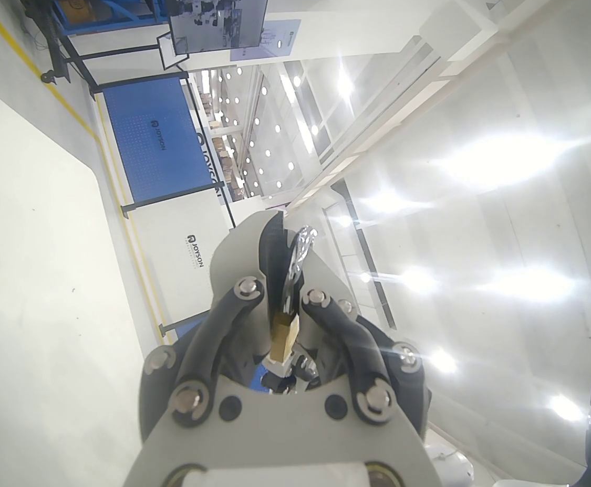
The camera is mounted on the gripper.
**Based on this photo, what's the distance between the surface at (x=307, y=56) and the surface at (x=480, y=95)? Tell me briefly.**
~4.12 m

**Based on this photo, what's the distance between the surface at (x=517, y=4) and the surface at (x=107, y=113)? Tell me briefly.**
~6.32 m

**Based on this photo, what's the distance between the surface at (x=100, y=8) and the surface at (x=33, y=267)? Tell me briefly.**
~3.03 m

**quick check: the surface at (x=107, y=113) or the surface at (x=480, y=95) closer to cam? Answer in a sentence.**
The surface at (x=107, y=113) is closer.

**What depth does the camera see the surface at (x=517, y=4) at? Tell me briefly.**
3.49 m or so.

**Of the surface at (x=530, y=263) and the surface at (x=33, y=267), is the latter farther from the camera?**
no

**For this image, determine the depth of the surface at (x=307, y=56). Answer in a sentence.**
It's roughly 3.72 m from the lens.

